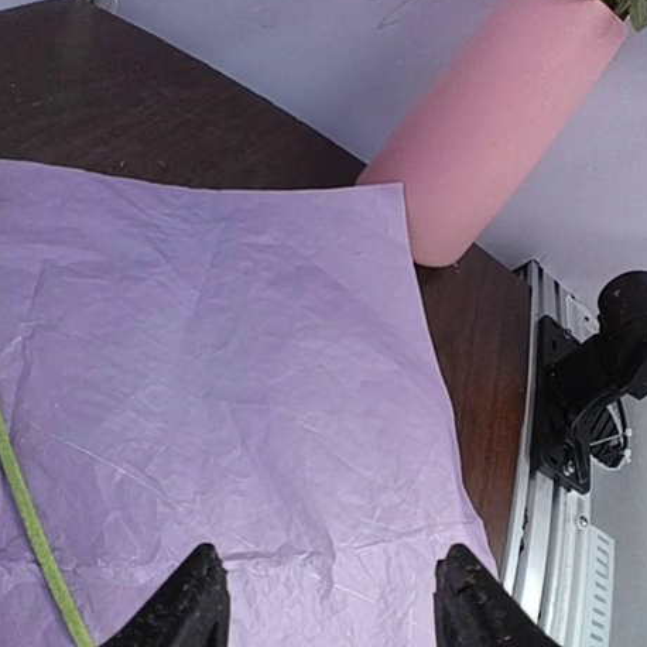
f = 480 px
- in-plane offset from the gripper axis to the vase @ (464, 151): 10.1 centimetres to the right, 6.6 centimetres up
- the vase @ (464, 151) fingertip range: 32.5 centimetres
